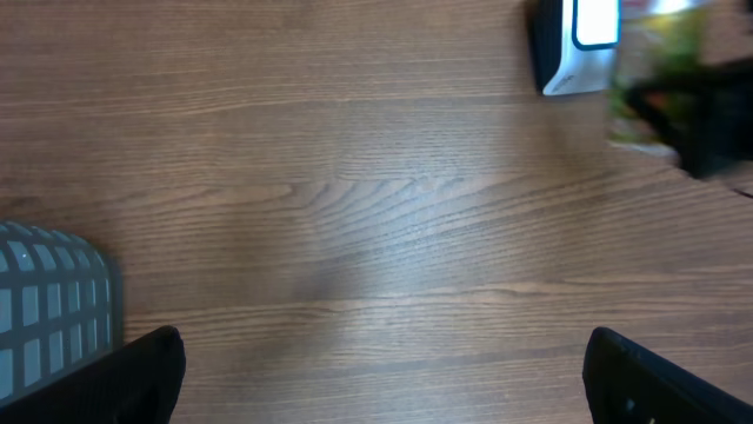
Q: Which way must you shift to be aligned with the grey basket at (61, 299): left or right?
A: Left.
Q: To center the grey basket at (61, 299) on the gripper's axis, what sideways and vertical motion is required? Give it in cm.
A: Left: 24 cm, down: 11 cm.
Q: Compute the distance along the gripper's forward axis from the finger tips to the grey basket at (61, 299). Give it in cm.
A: 15 cm.
